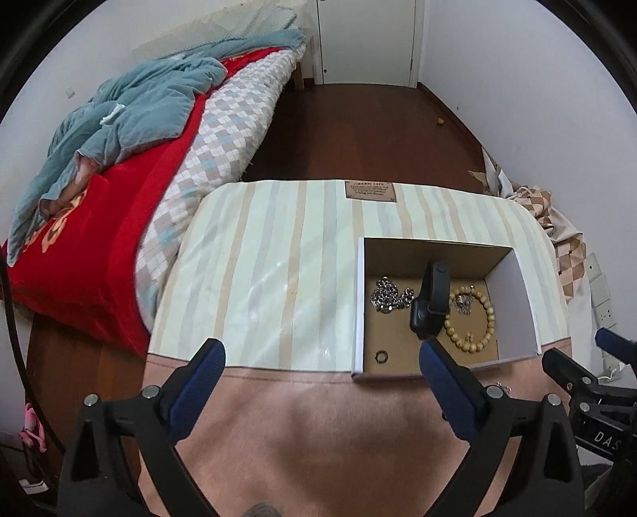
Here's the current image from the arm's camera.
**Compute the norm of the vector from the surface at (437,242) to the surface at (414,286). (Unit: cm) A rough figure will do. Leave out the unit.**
7

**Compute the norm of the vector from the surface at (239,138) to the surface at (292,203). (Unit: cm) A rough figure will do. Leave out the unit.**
27

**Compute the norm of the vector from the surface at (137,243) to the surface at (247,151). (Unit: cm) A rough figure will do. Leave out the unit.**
32

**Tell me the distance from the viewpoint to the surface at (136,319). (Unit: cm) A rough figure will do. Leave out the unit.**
28

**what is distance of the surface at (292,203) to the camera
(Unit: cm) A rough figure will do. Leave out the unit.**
34

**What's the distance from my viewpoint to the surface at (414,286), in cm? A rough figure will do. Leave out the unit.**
27

